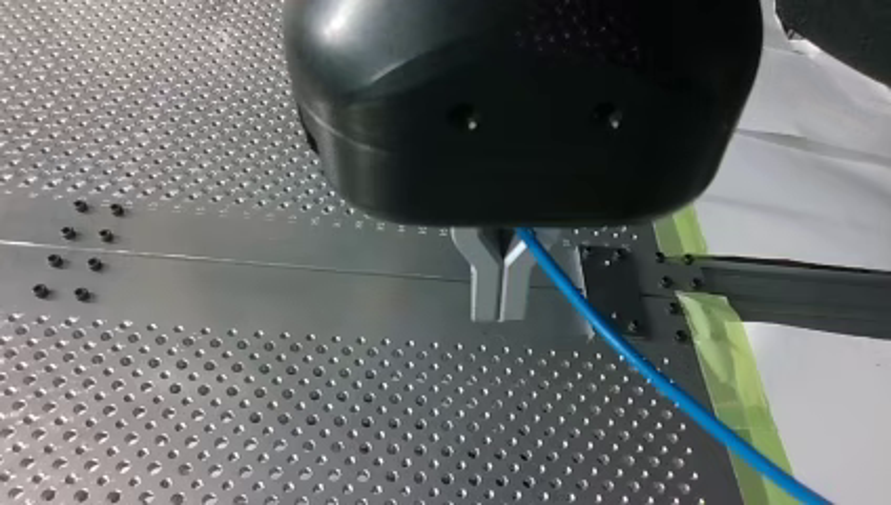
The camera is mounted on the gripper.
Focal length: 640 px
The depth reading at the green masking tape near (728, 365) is 55.8 centimeters.
